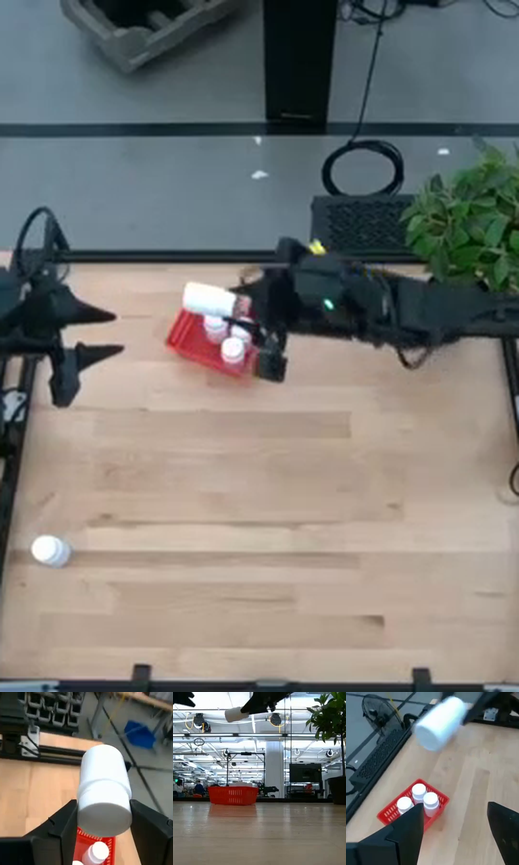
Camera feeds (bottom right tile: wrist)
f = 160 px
Work out whether the basket located at (428, 819) or pixel (475, 776) is the more distant one. Use a full sentence. Answer: Given the basket located at (428, 819) and pixel (475, 776), the farther one from the lens is pixel (475, 776).
Guess how far pixel (486, 706) is from the lens. Use a full sentence. Answer: The scene depth at pixel (486, 706) is 22.3 centimeters.
What's the camera's distance to pixel (491, 797)? Use a full sentence. Answer: The camera is separated from pixel (491, 797) by 45.3 centimeters.
Checking: how far is pixel (363, 719) from the basket located at (428, 819)? Use a full sentence. Answer: The direct distance between pixel (363, 719) and the basket located at (428, 819) works out to 244.0 centimeters.
depth check: pixel (347, 835) vs pixel (369, 735), which is farther
Use a full sentence. Answer: Between pixel (347, 835) and pixel (369, 735), the greater distance from the camera belongs to pixel (369, 735).
Need to know if pixel (503, 755) is further from the camera than pixel (363, 719). Answer: no
